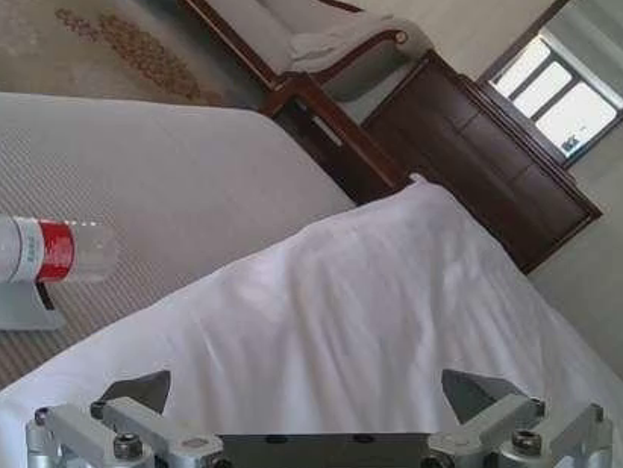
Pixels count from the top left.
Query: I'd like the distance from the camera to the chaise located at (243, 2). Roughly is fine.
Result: 3.2 meters.
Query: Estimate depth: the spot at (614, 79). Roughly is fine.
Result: 3.2 meters.
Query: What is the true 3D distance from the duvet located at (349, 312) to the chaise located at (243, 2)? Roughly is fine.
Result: 2.9 meters.
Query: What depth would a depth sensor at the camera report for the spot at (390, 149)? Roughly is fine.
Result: 3.2 meters.
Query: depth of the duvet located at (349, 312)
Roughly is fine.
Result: 0.6 meters.
